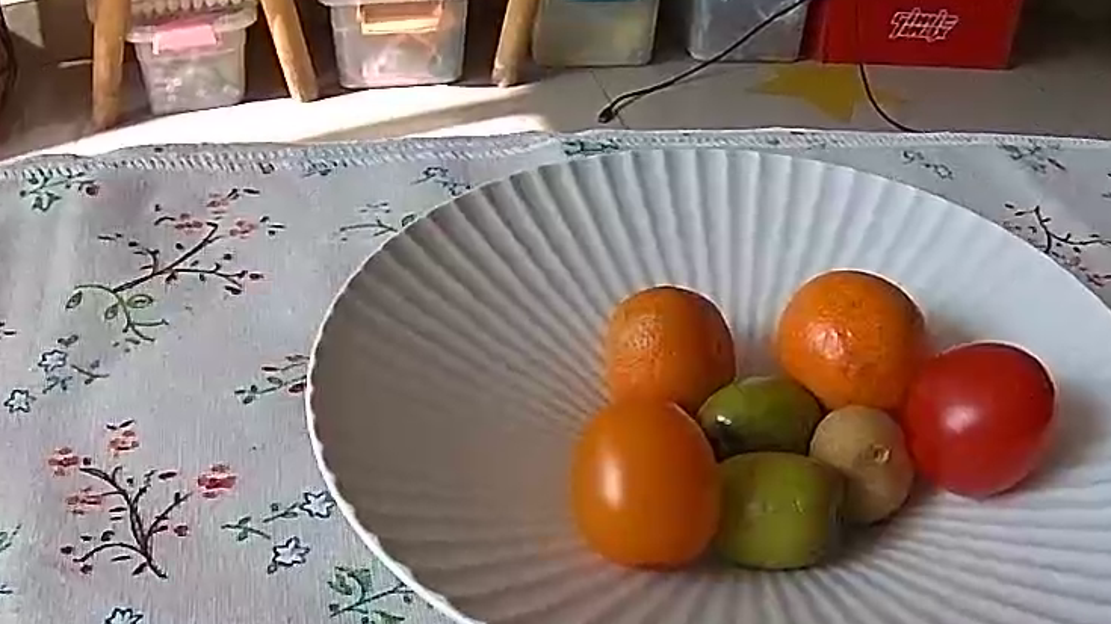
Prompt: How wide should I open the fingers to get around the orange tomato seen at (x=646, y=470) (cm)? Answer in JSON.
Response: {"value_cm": 3.2}

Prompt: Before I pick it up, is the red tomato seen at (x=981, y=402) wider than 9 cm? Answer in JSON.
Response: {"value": false}

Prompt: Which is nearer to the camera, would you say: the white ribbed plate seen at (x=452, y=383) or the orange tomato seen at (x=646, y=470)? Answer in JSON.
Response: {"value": "orange tomato"}

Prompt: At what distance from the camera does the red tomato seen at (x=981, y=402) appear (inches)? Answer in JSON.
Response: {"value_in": 10.0}

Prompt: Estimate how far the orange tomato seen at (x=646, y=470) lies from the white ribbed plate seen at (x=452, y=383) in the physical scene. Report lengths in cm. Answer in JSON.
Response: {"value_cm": 6.7}

